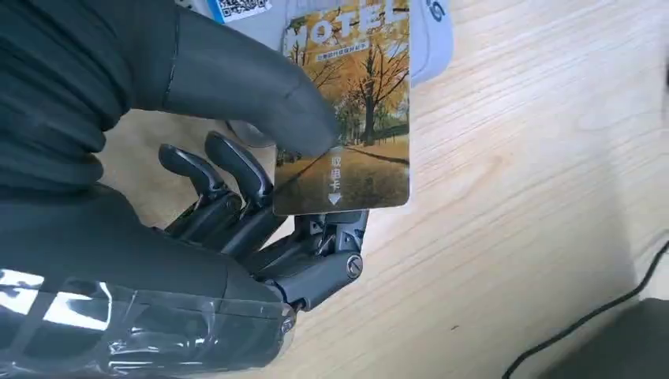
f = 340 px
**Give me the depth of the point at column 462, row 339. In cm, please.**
28.1 cm.

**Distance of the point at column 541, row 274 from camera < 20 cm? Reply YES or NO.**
NO.

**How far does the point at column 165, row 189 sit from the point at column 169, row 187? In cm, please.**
0.2 cm.

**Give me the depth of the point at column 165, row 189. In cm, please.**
19.9 cm.

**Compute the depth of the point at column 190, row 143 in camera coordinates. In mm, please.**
198 mm.

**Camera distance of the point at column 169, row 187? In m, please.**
0.200 m.

